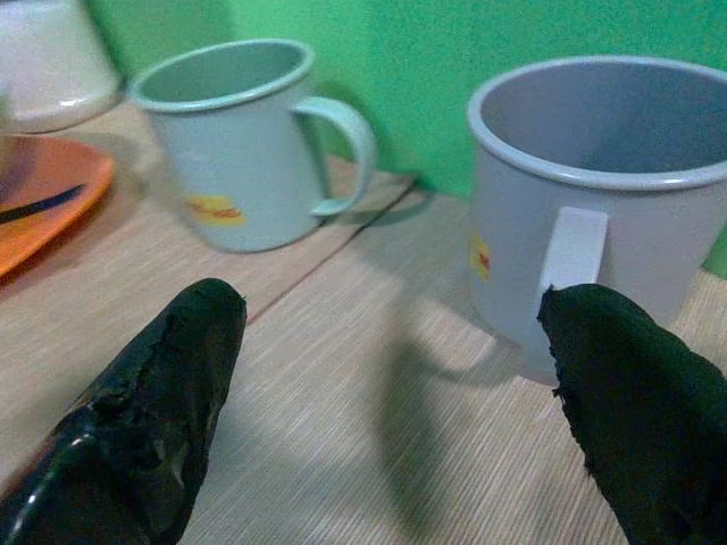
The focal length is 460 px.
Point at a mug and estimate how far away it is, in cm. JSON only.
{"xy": [228, 107], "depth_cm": 19.6}
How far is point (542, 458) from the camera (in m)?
0.148
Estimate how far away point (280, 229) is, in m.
0.243
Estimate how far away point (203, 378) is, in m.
0.077
